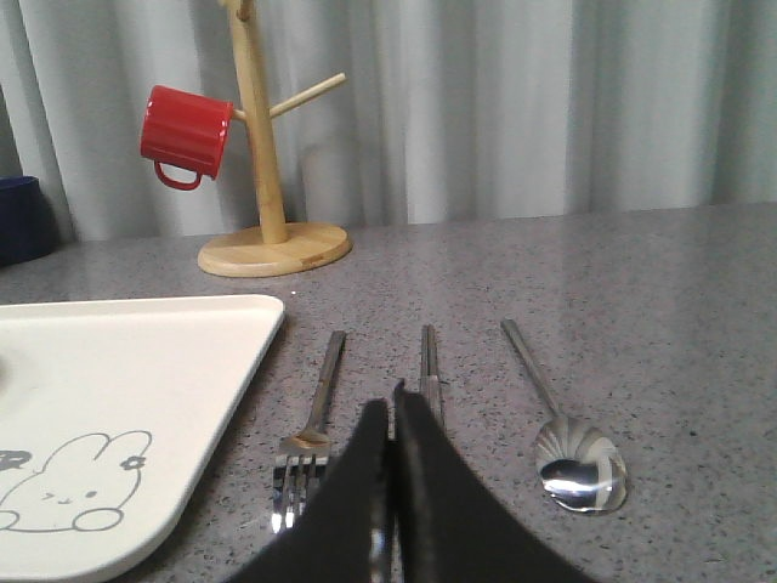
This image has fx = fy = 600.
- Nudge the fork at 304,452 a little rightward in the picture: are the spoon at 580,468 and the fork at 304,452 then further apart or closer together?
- closer together
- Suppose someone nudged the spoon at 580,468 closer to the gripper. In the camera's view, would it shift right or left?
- left
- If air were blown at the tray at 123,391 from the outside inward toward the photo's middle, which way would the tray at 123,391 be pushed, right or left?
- right
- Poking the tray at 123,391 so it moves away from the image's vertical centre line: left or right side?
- right
